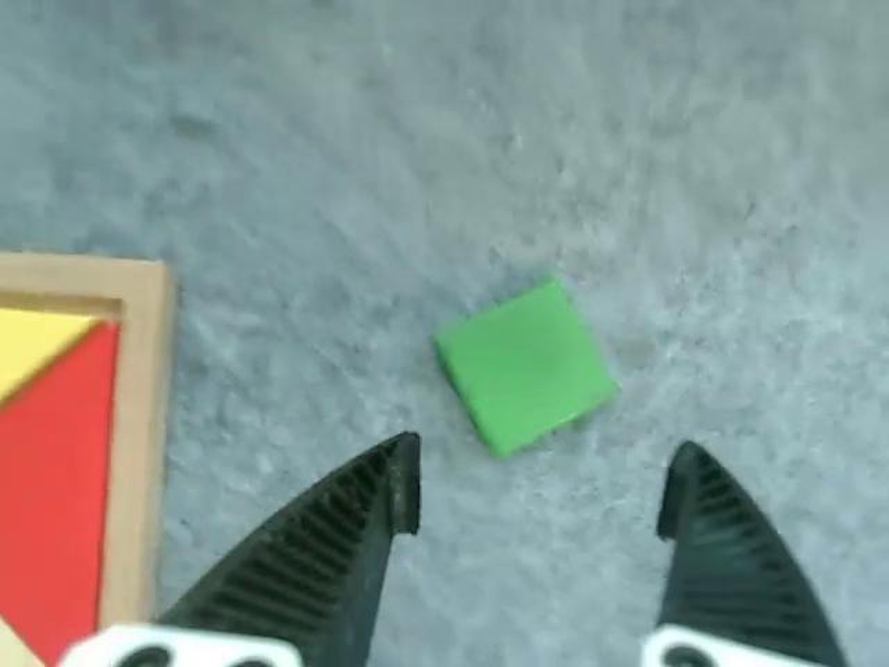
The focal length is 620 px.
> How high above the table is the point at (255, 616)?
87 mm
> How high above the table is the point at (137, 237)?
0 mm
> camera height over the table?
168 mm
